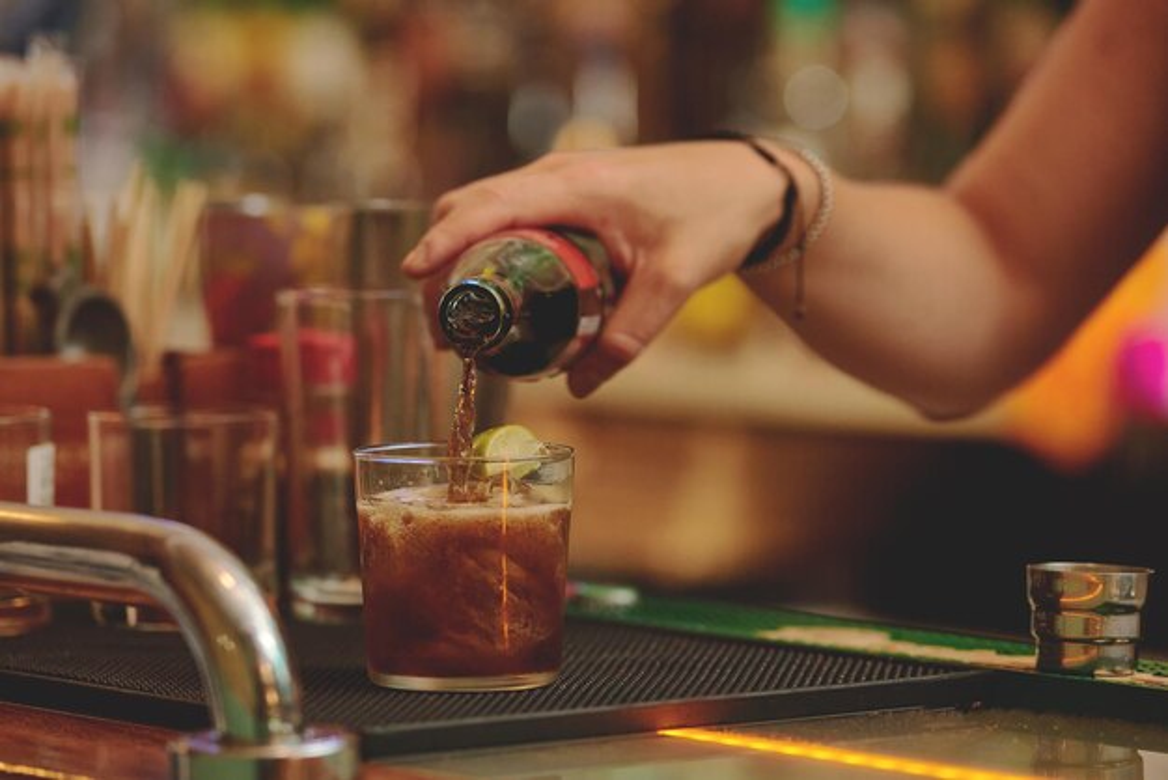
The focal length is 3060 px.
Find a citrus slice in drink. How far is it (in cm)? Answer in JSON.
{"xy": [508, 450], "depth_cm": 112.0}
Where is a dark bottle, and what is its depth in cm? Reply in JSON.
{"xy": [527, 301], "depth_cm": 117.4}
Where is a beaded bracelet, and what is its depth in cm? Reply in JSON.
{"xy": [784, 224], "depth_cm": 134.2}
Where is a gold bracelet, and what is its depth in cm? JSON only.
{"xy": [808, 234], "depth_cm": 137.2}
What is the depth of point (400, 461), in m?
1.12
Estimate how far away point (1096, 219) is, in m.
1.50
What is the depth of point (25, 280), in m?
1.37
